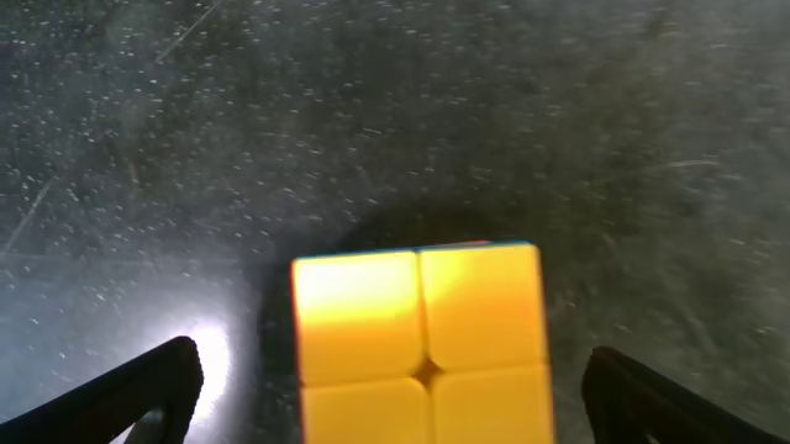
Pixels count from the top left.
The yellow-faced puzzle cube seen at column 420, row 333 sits 1.7 centimetres from the gripper's fingertips.
